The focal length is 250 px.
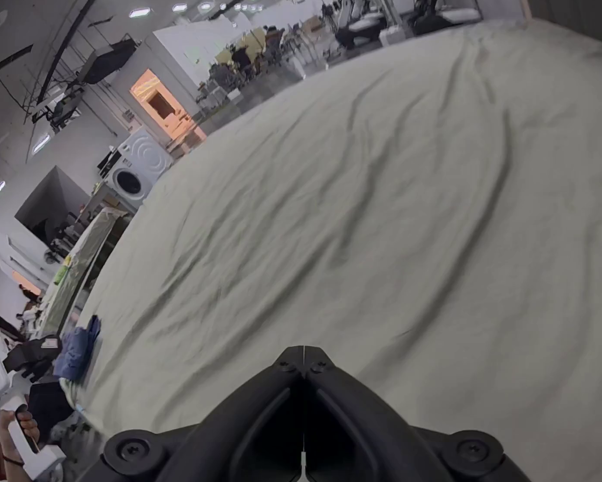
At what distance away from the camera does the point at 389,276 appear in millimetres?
203

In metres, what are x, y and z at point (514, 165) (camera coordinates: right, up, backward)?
(0.229, 0.084, -0.192)

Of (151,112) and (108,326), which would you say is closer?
(108,326)

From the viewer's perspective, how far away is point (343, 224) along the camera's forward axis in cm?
26.7

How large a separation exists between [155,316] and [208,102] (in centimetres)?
699.5

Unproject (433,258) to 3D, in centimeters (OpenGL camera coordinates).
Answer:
(11.2, -1.4, -19.0)

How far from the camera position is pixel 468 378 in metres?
0.123

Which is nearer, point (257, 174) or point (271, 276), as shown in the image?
point (271, 276)

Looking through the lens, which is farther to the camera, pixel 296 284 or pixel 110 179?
pixel 110 179

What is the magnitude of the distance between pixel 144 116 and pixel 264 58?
14.028 ft

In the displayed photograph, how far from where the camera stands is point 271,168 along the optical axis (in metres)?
0.449

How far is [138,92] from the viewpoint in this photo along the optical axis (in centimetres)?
583.4

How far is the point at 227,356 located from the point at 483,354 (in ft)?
0.769

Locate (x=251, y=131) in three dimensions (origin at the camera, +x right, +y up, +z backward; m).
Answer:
(-0.151, 0.335, -0.701)

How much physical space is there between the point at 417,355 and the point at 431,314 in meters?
0.033

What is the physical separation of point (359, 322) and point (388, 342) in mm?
31

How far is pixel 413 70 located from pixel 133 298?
818 mm

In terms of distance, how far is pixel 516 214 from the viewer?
0.545ft

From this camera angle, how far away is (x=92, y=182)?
5306 millimetres

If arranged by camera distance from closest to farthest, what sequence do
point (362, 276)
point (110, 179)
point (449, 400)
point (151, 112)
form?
point (449, 400), point (362, 276), point (110, 179), point (151, 112)

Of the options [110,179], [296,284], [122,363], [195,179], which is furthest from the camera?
[110,179]

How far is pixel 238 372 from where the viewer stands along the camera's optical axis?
216 millimetres

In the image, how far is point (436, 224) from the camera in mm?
207
